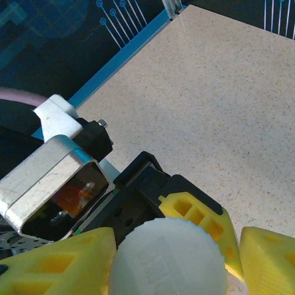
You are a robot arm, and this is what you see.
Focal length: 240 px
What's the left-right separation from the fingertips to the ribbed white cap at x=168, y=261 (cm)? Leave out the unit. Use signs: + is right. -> -0.3
